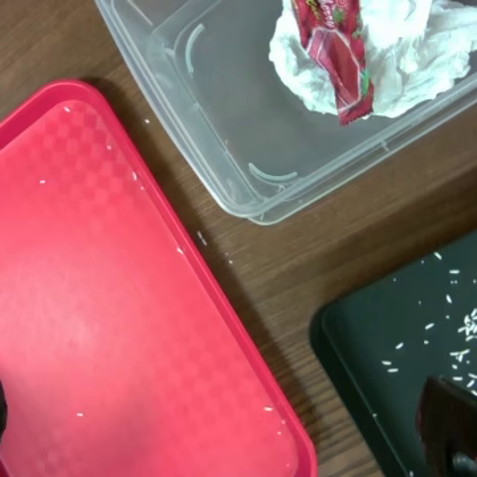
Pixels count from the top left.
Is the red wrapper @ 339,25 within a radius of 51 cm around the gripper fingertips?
Yes
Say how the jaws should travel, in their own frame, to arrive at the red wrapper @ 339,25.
Right 8.7 cm, up 8.1 cm, forward 25.8 cm
